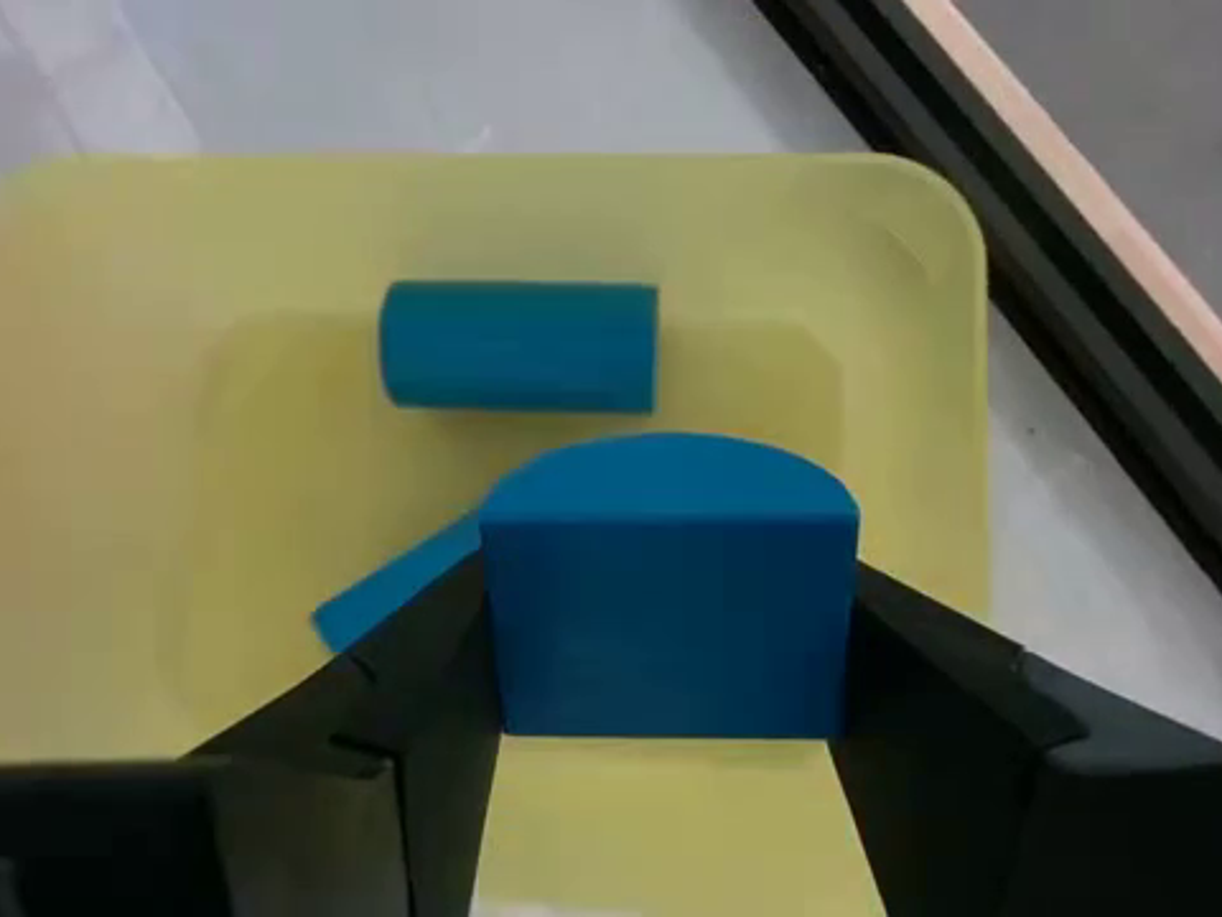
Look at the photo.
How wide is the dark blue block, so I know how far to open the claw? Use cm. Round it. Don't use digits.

Four centimetres

